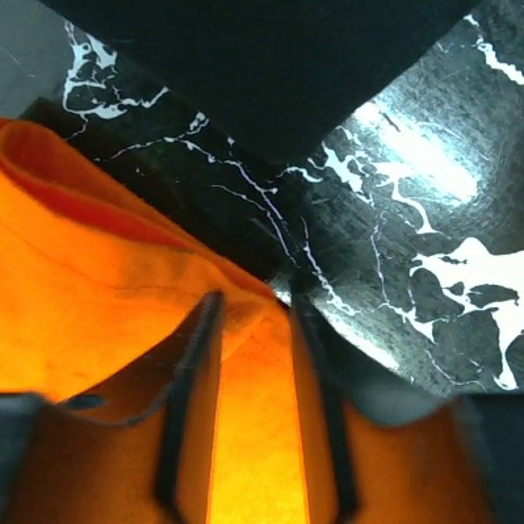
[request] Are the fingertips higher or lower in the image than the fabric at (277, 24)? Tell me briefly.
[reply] In the image, the fingertips appear lower than the fabric at (277, 24).
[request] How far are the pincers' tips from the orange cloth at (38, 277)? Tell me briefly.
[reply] The gap is 6.0 centimetres.
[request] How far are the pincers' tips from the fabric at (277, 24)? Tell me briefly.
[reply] The gap is 8.5 centimetres.
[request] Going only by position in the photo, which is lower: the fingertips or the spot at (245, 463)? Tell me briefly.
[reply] In the photo, the spot at (245, 463) appears lower than the fingertips.
